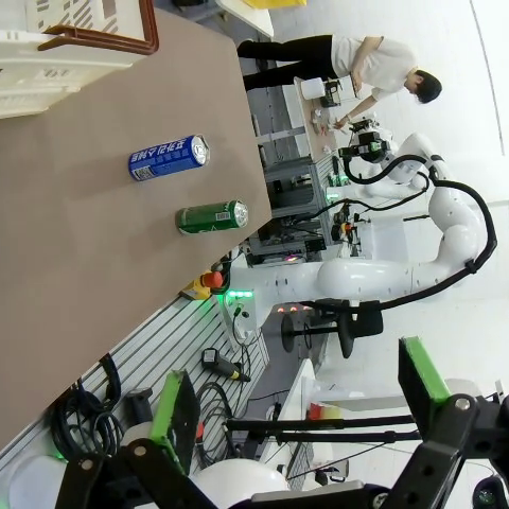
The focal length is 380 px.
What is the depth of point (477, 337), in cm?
386.2
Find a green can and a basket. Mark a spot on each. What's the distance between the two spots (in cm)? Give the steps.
Green can: at (228, 214), depth ≈ 67.8 cm
Basket: at (11, 64), depth ≈ 22.7 cm
Gap across the image ≈ 14.8 cm
Depth gap = 67.8 - 22.7 = 45.1 cm
Distance = √(gap across the image² + depth gap²) = √(14.8² + 45.1²) = 47.5 cm
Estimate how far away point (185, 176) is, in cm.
76.0
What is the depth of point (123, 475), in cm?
9.3
